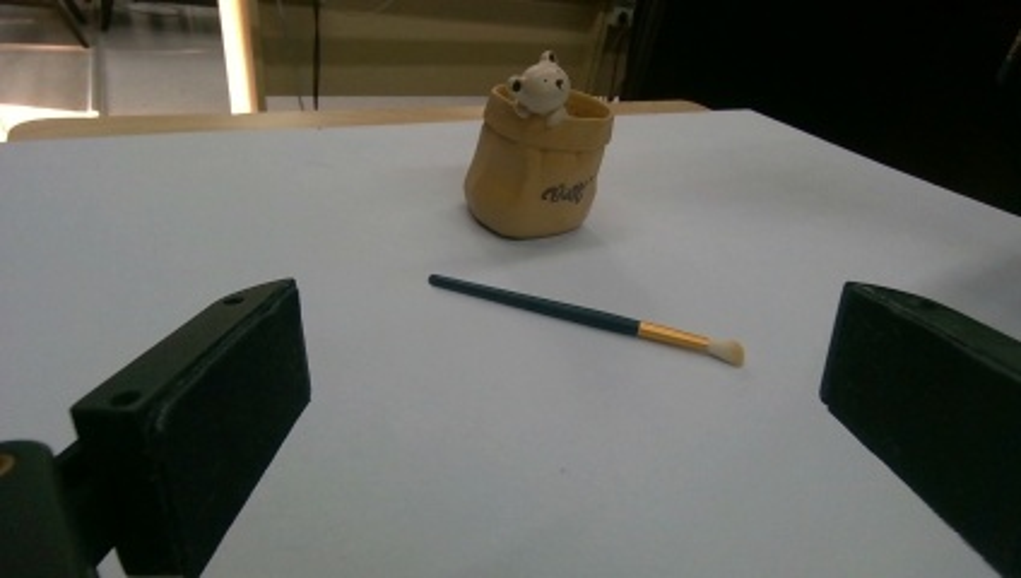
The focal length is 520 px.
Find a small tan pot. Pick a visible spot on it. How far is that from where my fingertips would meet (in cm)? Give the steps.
Where the fingertips would meet: at (554, 323), depth ≈ 11.4 cm
Small tan pot: at (533, 172), depth ≈ 29.8 cm
Ahead = object depth − fingertip depth = 29.8 − 11.4 = 18.4 cm
Right of the fingertips ≈ 0.4 cm
Down from the fingertips ≈ -7.4 cm
Total distance = √(ahead² + right² + down²) = √(18.4² + 0.4² + (-7.4)²) = 19.8 cm
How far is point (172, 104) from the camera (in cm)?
210.3
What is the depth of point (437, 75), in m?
1.641
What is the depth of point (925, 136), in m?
1.002
